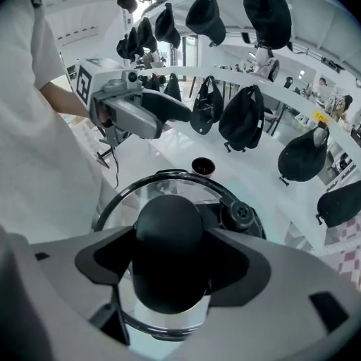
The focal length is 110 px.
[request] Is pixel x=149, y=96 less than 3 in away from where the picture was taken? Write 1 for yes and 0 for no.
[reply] 0
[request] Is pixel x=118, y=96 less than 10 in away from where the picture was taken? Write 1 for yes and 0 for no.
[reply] 1
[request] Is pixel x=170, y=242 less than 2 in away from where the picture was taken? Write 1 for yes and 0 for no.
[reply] 0
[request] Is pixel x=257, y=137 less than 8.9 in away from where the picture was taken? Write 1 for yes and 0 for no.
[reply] 0
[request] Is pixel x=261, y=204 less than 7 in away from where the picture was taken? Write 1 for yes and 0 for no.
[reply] 0
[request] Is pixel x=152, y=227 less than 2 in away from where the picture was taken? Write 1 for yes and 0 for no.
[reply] 0
